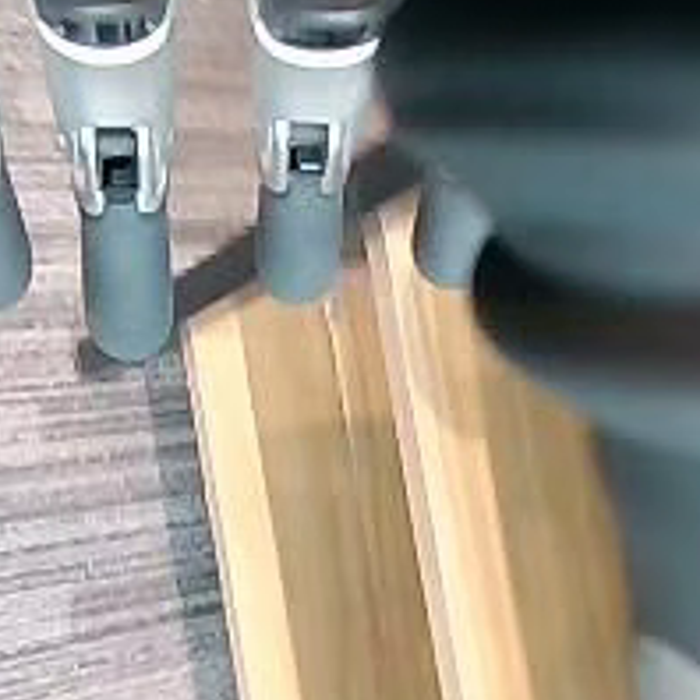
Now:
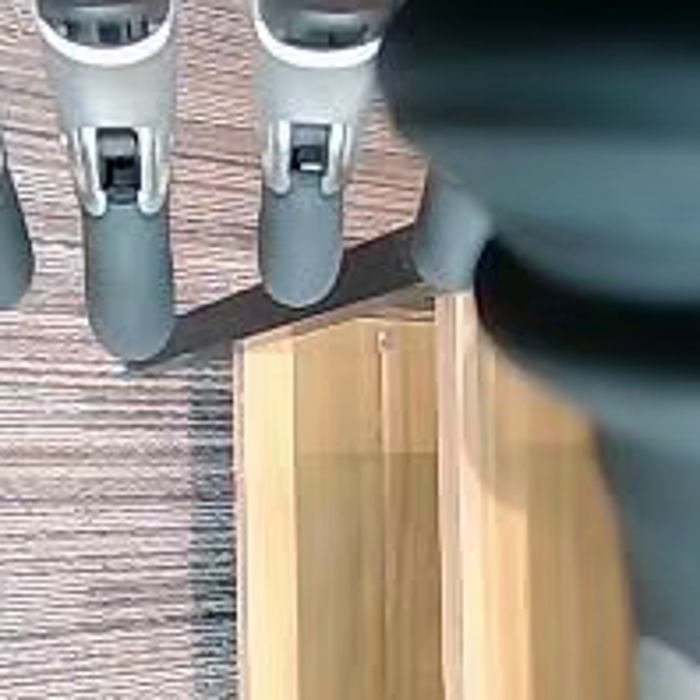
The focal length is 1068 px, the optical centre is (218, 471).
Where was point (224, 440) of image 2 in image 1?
[188, 433]
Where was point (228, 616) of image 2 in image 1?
[216, 608]
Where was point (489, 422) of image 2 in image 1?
[436, 354]
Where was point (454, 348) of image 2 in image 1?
[390, 287]
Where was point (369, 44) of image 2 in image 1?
on the gripper
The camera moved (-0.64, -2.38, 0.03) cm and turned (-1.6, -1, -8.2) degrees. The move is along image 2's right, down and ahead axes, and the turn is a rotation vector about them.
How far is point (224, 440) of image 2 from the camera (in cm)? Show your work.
Same point in image 1: (188, 433)
Lens distortion: small
Corrected for the turn = (188, 433) rotated by (1.6, 1, 8.2) degrees = (214, 401)
Shift in y = 401 - 440 = -39 px
Pixels from centre = 401 - 471 = -70 px
Depth = (focal length * move down - pixels from centre * move ahead) / shift = (1068 * (-2.38) - (-70) * 0.03) / (-39) = (-2541.84 - (-2.1)) / (-39) = -2539.74 / (-39) = 65.1 cm
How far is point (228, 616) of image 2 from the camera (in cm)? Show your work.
Same point in image 1: (216, 608)
Lens distortion: small
Corrected for the turn = (216, 608) rotated by (1.6, 1, 8.2) degrees = (217, 578)
Shift in y = 578 - 616 = -38 px
Pixels from centre = 578 - 471 = 107 px
Depth = (focal length * move down - pixels from centre * move ahead) / shift = (1068 * (-2.38) - 107 * 0.03) / (-38) = (-2541.84 - 3.21) / (-38) = -2545.05 / (-38) = 67.0 cm
